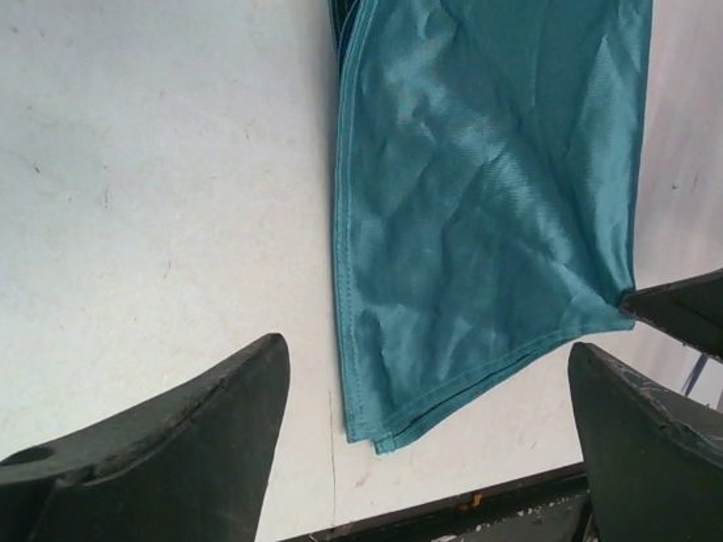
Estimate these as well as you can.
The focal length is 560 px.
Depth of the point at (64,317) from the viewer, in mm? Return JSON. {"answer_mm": 186}
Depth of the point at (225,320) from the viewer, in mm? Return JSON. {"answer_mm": 220}
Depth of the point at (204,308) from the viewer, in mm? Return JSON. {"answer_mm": 214}
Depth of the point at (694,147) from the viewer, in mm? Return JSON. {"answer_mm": 462}
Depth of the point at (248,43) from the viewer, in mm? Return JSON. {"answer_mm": 201}
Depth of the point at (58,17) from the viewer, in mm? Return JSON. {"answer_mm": 167}
